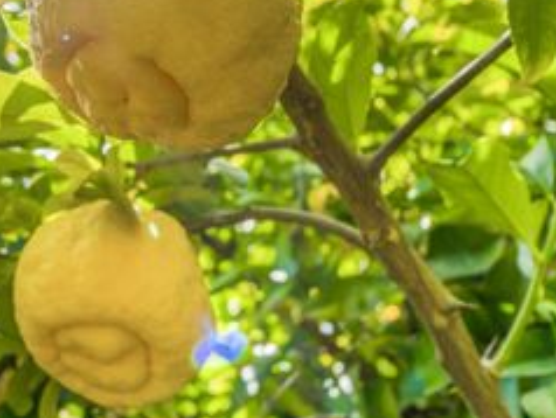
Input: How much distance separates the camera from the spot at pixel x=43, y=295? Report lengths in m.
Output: 0.666 meters
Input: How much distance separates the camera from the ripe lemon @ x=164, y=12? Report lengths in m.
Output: 0.506 meters
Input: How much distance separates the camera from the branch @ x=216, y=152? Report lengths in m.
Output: 0.740 meters
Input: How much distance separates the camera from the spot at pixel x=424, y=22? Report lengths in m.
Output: 1.051 meters
